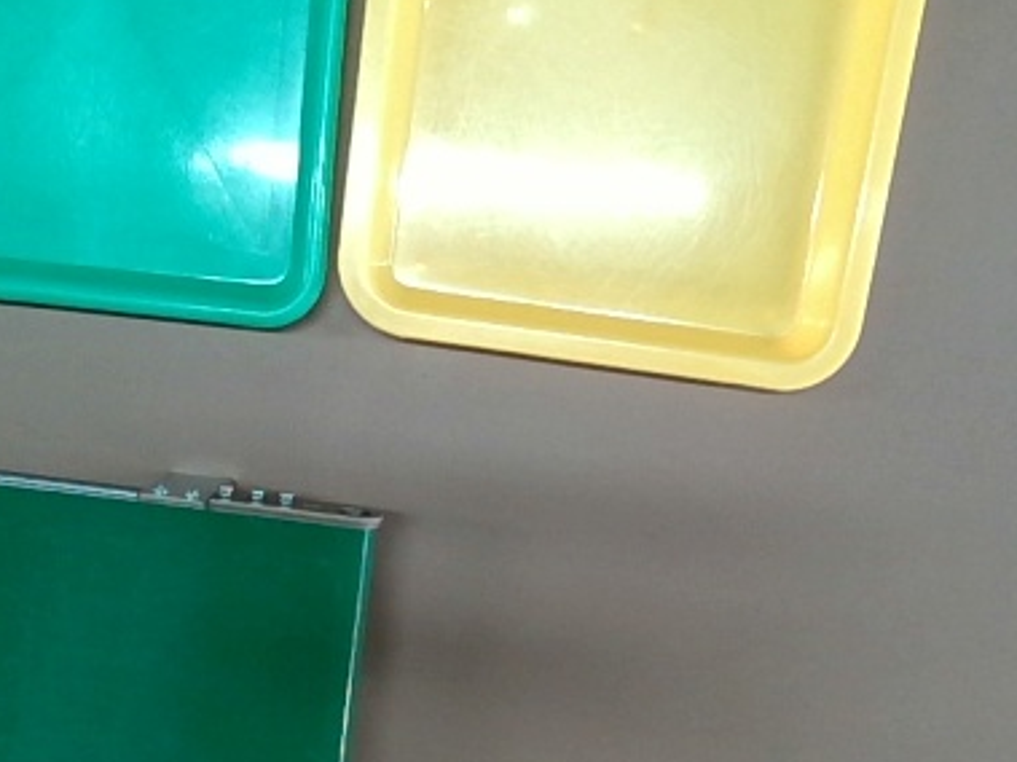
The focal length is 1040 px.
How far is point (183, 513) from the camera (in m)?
0.49
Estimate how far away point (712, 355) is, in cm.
53.1
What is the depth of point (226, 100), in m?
0.53
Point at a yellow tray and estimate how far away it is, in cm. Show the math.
Location: (637, 44)
Edge pixels: (360, 56), (899, 117)
Apparent span = √((899 − 360)² + (117 − 56)²) = 542 px
Physical span ≈ 26.5 cm
Distance = focal length × physical span ÷ apparent span = 1040 × 26.5 ÷ 542 = 50.8 cm
